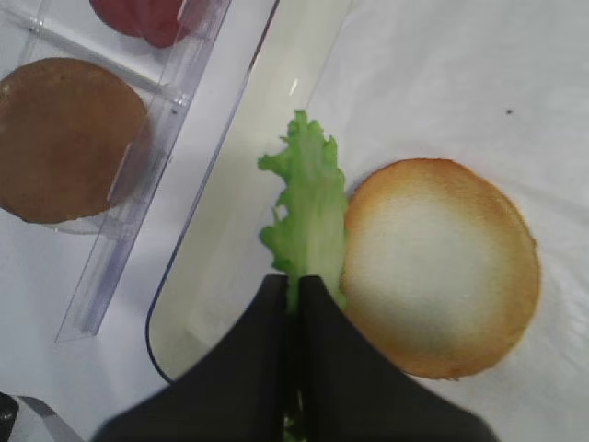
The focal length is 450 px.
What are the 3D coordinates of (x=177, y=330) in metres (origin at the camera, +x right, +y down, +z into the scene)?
(-0.072, 0.074, 0.270)

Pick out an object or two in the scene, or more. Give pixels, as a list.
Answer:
- frilly green lettuce [308,216]

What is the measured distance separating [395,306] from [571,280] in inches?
2.95

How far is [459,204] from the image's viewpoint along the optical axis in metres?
0.200

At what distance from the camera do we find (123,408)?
0.977 ft

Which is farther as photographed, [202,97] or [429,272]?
[202,97]

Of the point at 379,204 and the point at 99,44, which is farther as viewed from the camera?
the point at 99,44

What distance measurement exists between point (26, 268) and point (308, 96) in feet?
0.844

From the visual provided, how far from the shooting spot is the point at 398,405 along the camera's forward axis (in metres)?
0.061

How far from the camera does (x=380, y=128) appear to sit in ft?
0.764

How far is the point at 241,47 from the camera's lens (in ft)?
0.903

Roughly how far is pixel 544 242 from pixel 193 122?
0.684 ft

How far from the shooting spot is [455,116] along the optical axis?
218 mm

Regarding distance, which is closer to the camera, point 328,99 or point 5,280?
point 328,99

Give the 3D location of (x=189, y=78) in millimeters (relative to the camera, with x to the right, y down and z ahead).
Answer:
(-70, -83, 291)

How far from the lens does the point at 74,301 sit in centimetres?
32.2

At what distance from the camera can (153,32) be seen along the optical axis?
0.256m

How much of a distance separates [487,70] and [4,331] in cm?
38.2
